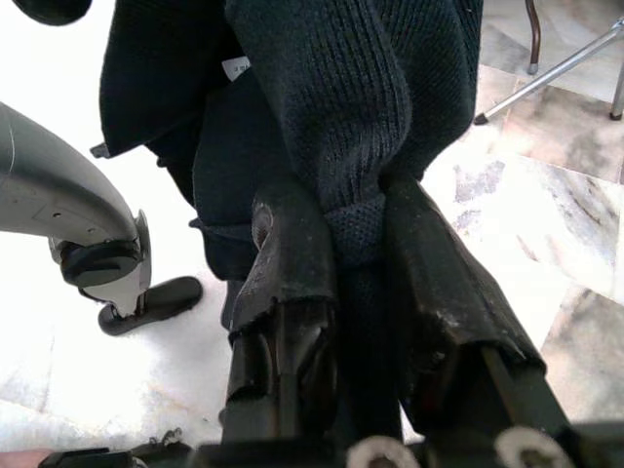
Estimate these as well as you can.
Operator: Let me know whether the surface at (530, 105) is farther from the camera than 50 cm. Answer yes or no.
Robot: Yes
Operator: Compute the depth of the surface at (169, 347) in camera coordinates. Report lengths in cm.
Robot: The surface at (169, 347) sits about 73.2 cm away.
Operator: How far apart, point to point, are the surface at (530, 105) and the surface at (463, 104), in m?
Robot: 1.206 m or so.
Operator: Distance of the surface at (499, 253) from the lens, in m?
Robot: Estimated at 0.888 m.
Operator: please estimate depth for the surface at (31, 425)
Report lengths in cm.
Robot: About 67.3 cm from the camera.
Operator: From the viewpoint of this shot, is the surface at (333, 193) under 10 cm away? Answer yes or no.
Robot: Yes
